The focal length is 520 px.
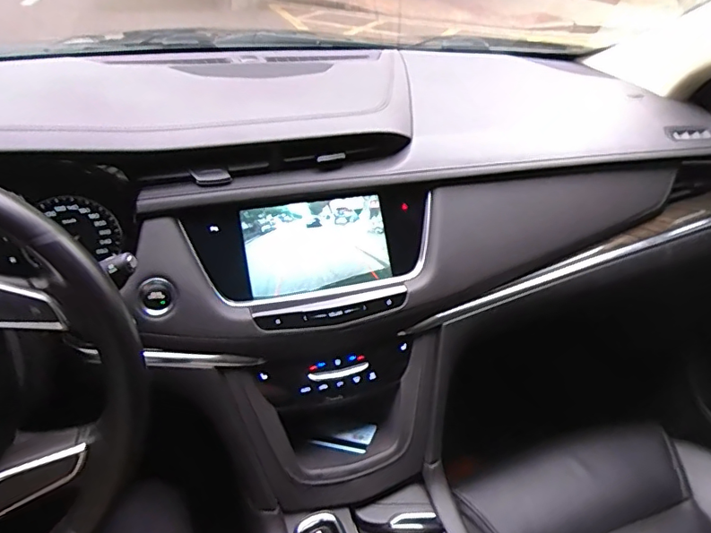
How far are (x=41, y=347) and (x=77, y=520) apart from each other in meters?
0.20

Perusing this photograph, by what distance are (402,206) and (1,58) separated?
30.44 inches

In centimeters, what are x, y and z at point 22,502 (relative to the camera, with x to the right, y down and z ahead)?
(-27.4, 19.5, 42.5)

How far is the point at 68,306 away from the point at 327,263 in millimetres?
286

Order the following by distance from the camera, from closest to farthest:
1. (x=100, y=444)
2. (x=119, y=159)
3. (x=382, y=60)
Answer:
(x=100, y=444)
(x=119, y=159)
(x=382, y=60)

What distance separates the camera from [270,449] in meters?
0.61

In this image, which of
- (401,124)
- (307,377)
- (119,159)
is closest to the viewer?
(119,159)

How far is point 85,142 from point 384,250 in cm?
34.8

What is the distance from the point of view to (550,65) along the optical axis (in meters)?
1.06

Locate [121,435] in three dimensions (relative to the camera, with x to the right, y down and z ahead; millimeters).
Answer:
(-203, 147, 448)

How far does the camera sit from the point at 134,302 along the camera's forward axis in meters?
0.56

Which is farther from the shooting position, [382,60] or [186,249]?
[382,60]

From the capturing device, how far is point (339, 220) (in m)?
0.63

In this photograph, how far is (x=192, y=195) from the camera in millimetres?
573

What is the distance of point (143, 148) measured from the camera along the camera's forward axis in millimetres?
538

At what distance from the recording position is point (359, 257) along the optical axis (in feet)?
2.09

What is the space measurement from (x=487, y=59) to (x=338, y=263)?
2.248 feet

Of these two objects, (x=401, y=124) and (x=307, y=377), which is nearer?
(x=307, y=377)

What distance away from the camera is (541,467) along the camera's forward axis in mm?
848

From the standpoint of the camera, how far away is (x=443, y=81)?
0.93 meters

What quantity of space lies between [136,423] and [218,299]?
6.38 inches

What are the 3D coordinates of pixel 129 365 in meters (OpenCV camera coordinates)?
(-0.197, 0.087, 0.451)
